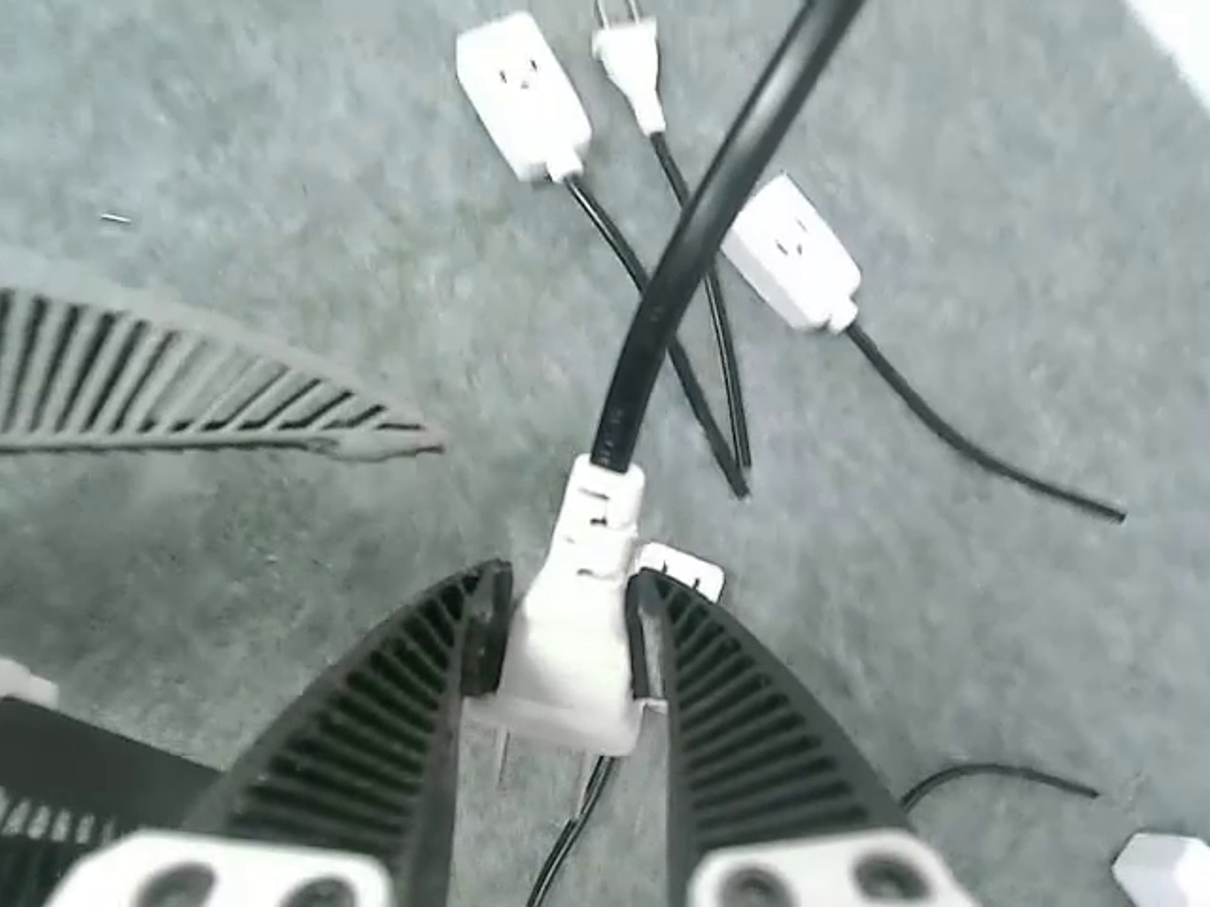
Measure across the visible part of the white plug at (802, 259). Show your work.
Physical size ~ 3.5 cm
Edges: (760, 296), (833, 233)
Apparent size = sqrt((833 - 760)**2 + (296 - 233)**2) = 96 px
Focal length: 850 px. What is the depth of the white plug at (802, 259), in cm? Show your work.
Distance = focal length * physical size / apparent size = 850 * 3.5 / 96 = 31.0 cm
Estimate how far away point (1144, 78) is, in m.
0.376
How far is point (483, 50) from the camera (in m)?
0.303
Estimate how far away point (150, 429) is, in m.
0.113
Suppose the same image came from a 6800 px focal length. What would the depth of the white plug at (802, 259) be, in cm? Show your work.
Distance = focal length * physical size / apparent size = 6800 * 3.5 / 96 = 247.9 cm
